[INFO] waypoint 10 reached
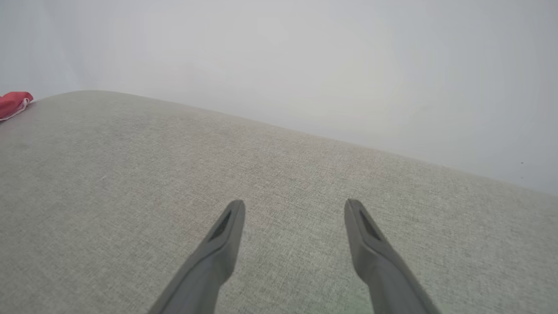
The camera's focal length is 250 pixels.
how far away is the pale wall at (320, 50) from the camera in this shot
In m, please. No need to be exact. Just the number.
0.40
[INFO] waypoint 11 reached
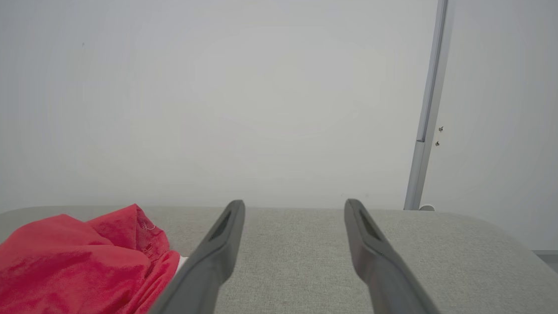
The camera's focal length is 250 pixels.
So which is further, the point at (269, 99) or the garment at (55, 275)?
point at (269, 99)
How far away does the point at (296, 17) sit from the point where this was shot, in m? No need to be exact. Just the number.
0.52
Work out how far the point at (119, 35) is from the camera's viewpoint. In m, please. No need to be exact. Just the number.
0.56
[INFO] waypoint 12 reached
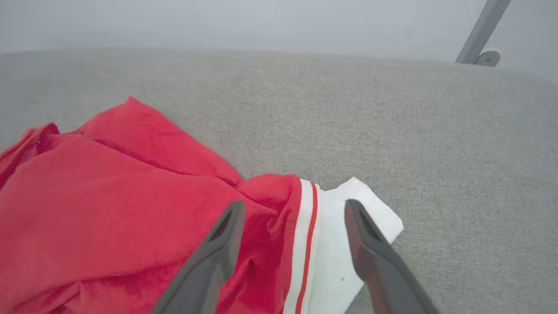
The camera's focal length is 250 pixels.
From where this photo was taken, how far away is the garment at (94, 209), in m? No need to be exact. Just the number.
0.17
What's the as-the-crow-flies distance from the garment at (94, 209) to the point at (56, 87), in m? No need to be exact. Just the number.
0.31
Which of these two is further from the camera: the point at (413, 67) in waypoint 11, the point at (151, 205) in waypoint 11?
point at (151, 205) in waypoint 11
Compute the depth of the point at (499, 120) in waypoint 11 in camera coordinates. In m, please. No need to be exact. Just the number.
0.61
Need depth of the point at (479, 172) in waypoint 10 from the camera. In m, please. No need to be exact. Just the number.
0.37
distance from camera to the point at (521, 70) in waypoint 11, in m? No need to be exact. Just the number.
0.57
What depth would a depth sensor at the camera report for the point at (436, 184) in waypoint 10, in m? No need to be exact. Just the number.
0.24
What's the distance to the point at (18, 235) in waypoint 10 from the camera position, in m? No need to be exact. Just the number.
0.19
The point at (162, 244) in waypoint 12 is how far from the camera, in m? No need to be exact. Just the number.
0.16
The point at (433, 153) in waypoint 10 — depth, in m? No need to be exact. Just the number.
0.40
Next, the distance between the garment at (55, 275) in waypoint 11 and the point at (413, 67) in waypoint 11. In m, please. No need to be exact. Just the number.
0.66
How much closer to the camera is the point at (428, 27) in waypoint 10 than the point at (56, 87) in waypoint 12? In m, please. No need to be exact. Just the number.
0.05
